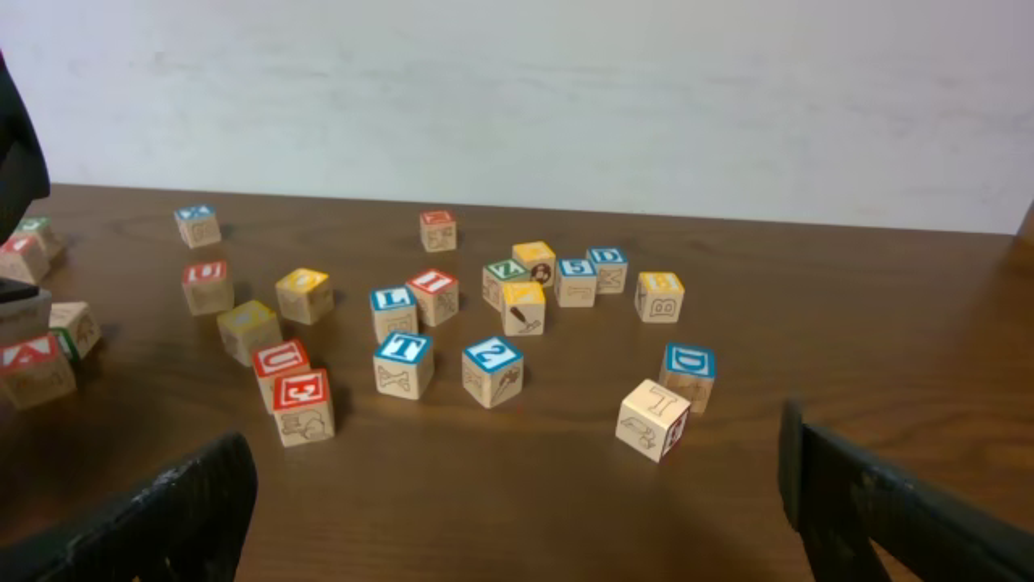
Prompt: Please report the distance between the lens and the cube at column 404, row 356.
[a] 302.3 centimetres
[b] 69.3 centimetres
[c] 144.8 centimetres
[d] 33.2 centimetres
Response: d

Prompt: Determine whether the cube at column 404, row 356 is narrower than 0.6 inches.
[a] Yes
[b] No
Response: b

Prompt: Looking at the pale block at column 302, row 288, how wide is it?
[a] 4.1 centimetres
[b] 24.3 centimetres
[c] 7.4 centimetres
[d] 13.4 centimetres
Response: a

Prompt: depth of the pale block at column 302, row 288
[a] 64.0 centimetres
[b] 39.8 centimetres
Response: b

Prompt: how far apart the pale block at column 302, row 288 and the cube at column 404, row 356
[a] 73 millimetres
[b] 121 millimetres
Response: b

